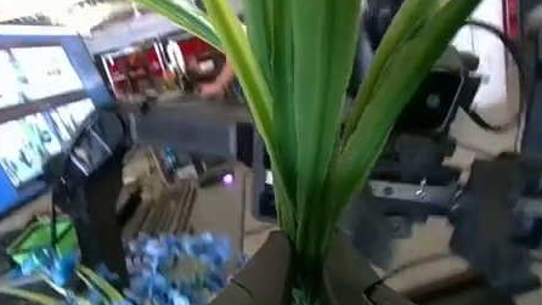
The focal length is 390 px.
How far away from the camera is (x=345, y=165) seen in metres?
0.096

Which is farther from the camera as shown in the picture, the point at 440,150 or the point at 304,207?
the point at 440,150

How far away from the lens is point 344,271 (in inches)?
3.08

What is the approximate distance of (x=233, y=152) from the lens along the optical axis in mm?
350

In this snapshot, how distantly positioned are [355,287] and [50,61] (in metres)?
1.230

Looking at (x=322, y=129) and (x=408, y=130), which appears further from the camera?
(x=408, y=130)

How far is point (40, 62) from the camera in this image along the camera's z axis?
1049mm

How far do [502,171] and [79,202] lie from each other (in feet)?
1.190

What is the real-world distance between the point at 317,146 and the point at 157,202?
1.092 metres

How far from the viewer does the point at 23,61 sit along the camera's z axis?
3.247 ft

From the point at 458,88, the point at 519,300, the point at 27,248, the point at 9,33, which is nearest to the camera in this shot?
the point at 458,88

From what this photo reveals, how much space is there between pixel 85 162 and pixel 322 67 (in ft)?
1.130

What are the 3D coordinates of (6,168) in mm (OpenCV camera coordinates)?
(-566, 33, 817)

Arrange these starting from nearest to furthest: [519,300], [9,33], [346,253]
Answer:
[346,253] < [519,300] < [9,33]

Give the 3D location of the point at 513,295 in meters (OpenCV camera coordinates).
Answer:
(0.374, 0.222, 0.600)

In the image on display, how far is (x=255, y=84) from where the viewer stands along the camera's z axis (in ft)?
0.319

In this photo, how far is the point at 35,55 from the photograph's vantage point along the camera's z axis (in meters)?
1.039

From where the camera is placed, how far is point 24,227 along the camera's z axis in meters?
0.891

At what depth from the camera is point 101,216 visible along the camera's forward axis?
1.330 feet

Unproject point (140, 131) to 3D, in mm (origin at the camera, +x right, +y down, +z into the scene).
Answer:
(-124, -19, 370)

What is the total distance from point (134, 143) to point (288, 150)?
310 mm

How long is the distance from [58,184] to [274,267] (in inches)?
14.34
